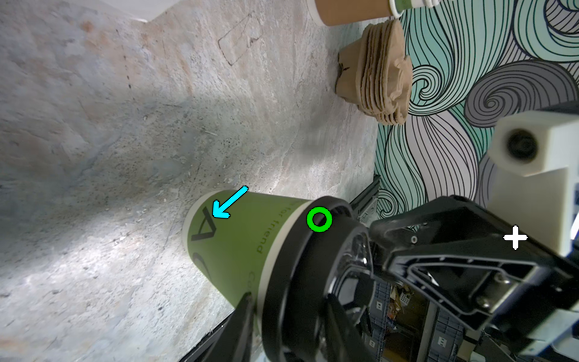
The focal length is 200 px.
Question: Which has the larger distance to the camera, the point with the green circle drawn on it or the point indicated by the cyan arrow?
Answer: The point indicated by the cyan arrow.

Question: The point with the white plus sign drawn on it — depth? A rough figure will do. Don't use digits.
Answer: Fourteen centimetres.

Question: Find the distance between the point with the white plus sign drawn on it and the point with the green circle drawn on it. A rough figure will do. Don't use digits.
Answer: Sixteen centimetres.

